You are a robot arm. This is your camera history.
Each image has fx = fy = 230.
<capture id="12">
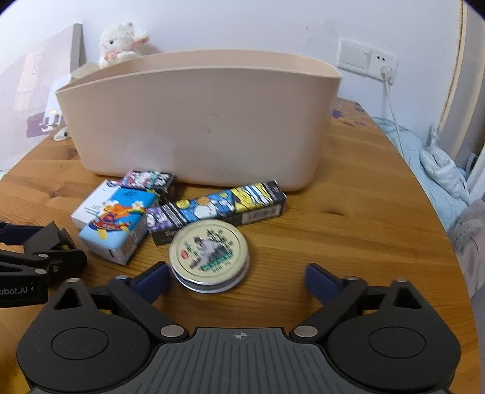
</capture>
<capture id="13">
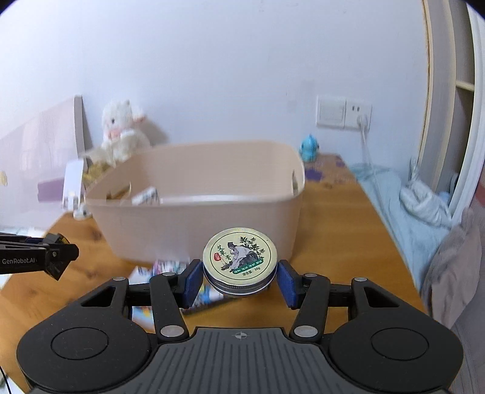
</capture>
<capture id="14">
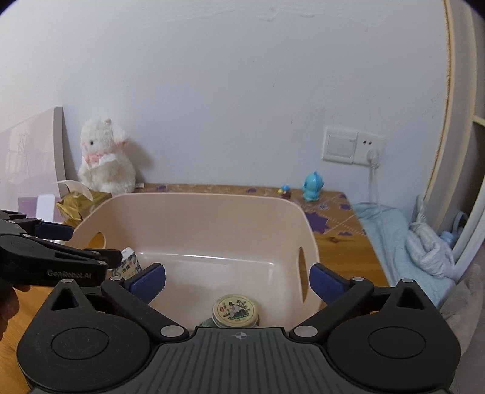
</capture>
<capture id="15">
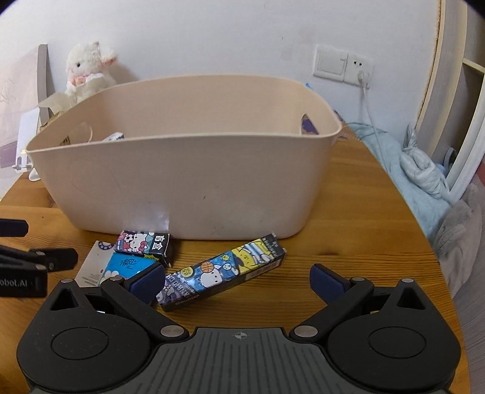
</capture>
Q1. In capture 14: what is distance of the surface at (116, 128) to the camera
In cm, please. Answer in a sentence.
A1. Measured from the camera, the surface at (116, 128) is 47 centimeters away.

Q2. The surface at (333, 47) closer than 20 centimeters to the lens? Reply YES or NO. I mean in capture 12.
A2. NO.

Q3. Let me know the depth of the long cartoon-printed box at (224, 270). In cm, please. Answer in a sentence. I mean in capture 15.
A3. The long cartoon-printed box at (224, 270) has a depth from the camera of 17 centimeters.

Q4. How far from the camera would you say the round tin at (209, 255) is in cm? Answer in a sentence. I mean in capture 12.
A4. The round tin at (209, 255) lies at roughly 14 centimeters from the camera.

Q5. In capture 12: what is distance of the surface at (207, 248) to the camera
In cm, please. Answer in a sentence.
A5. The range from the camera to the surface at (207, 248) is 15 centimeters.

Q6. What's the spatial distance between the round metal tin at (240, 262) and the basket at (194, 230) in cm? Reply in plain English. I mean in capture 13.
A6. Straight-line distance, the round metal tin at (240, 262) to the basket at (194, 230): 12 centimeters.

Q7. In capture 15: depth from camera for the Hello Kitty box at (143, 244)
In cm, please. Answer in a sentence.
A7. The camera sees the Hello Kitty box at (143, 244) at a depth of 18 centimeters.

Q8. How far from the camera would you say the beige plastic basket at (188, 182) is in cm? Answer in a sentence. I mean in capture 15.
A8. From the look of it, the beige plastic basket at (188, 182) is 15 centimeters from the camera.

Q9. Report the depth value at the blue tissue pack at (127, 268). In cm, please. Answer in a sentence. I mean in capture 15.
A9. Measured from the camera, the blue tissue pack at (127, 268) is 17 centimeters away.

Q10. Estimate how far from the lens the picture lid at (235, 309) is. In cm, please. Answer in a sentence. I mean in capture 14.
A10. Seen from the camera, the picture lid at (235, 309) lies at a depth of 25 centimeters.

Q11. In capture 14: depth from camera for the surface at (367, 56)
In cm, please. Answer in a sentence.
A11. The surface at (367, 56) lies at roughly 38 centimeters from the camera.

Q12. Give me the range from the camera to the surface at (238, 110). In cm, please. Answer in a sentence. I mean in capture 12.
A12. The estimated depth of the surface at (238, 110) from the camera is 15 centimeters.

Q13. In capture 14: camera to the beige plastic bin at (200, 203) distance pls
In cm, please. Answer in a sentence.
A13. The beige plastic bin at (200, 203) has a depth from the camera of 32 centimeters.

